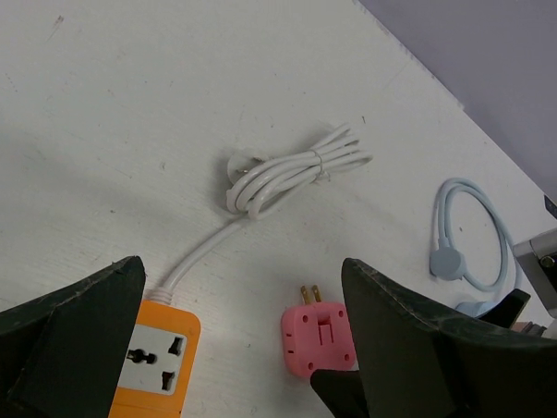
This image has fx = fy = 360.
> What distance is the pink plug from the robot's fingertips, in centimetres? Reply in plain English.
roughly 17cm
